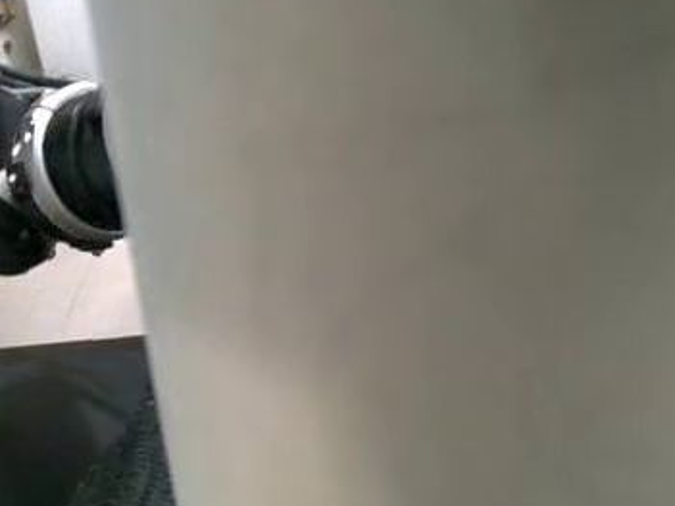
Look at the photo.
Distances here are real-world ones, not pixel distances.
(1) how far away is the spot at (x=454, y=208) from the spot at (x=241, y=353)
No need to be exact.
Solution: approx. 2 centimeters
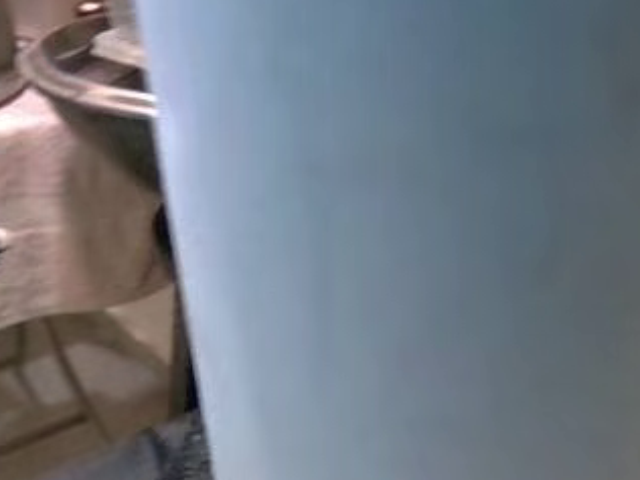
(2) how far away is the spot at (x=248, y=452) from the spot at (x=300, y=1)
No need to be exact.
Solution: approx. 3 centimeters
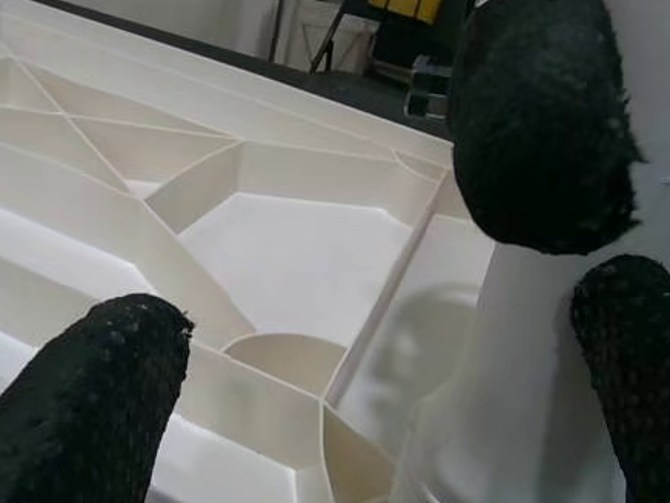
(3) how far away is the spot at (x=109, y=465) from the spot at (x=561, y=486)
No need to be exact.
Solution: approx. 8 centimeters
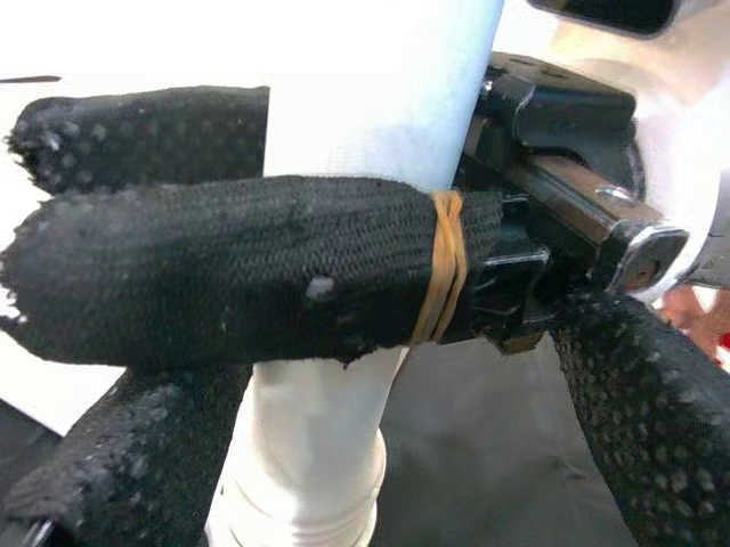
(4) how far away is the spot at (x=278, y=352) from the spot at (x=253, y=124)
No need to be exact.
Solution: approx. 4 centimeters
